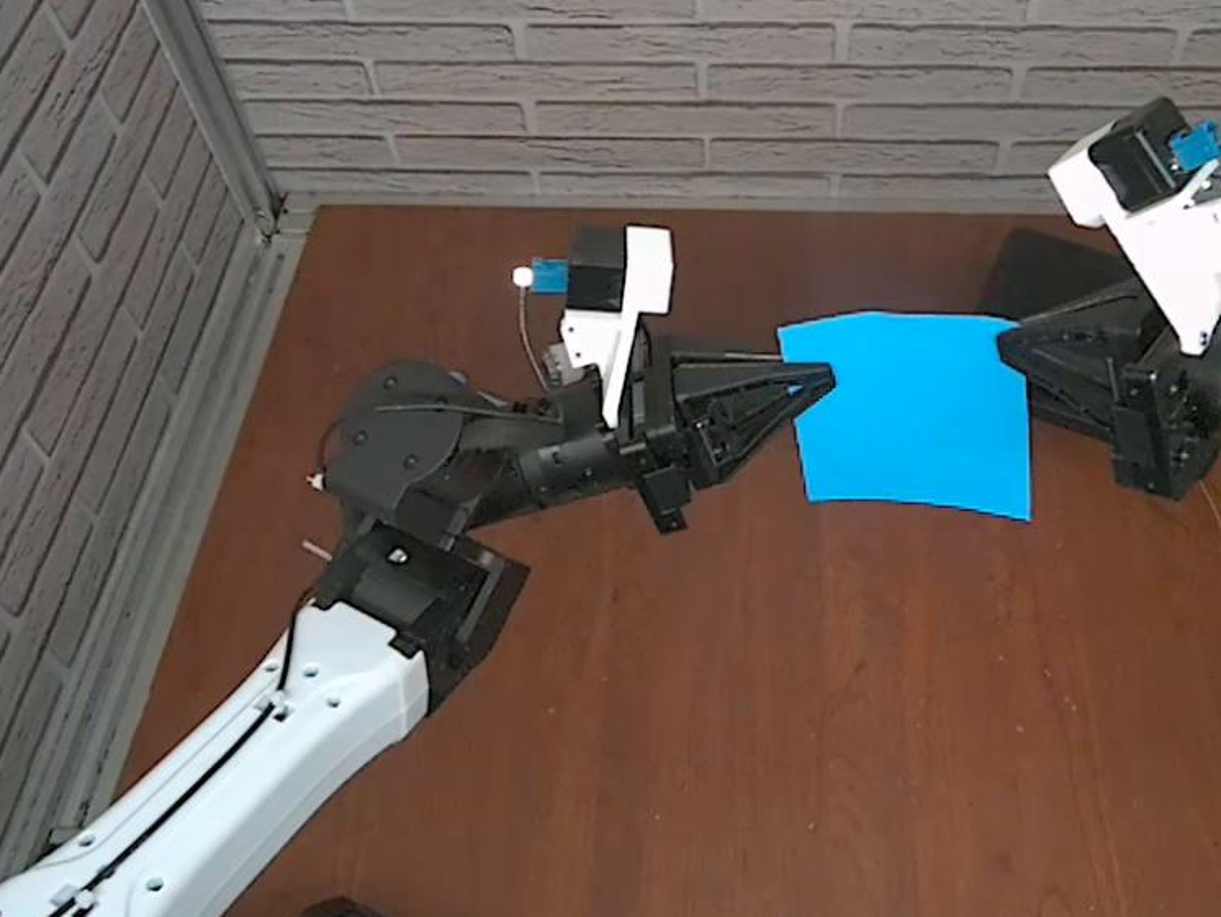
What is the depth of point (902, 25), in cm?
110.6
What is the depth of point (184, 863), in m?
0.45
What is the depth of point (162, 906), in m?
0.43
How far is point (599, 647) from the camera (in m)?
0.93
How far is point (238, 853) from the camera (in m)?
0.47
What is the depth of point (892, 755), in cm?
87.7
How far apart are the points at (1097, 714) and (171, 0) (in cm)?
98.3
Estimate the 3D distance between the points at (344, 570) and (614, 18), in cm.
66.5
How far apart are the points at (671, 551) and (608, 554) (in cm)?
5.3
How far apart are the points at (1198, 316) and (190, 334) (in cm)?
99.5
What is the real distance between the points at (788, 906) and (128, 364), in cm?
70.5
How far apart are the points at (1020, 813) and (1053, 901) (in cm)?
6.1
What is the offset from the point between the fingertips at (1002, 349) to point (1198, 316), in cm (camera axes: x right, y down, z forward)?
6.1, -1.5, -8.2
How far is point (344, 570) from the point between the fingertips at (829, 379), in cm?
25.0
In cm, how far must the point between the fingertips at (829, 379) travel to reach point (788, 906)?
43.6
